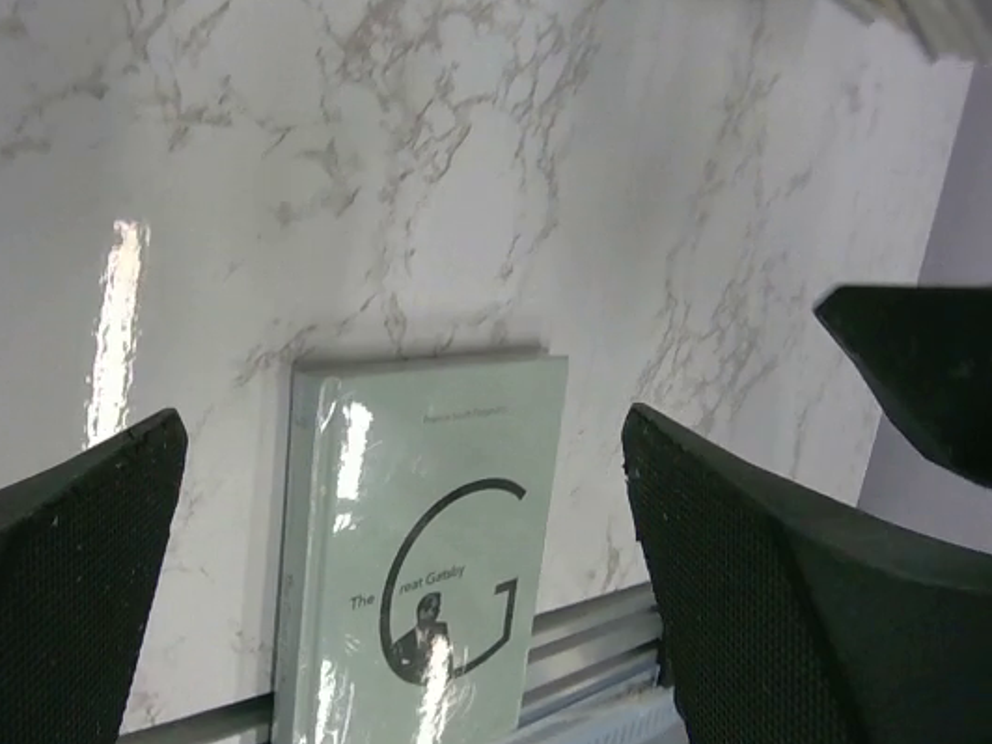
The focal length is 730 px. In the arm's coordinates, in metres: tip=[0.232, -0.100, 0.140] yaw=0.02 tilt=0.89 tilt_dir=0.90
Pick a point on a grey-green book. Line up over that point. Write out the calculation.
Grey-green book: pixel (420, 459)
Spot straight below the gripper: (163, 306)
Offset right in the image: about 0.098 m
Offset up in the image: about -0.079 m
Image right, in the arm's axes = (cos(yaw), sin(yaw)) = (cos(0.02), sin(0.02)) = (1.000, 0.020)
Image up, in the arm's axes = (-sin(yaw), cos(yaw)) = (-0.020, 1.000)
Move = offset right * image right + offset up * image up = 0.098 * (1.000, 0.020) + (-0.079) * (-0.020, 1.000) = (0.100, -0.077) m
New position = tip + move = (0.232, -0.100) + (0.100, -0.077) = (0.332, -0.177) m
Length of the move = sqrt(0.100^2 + (-0.077)^2) = 0.126 m
Lined up to begin with (within 0.02 m)? 0.126 >= 0.02, so no
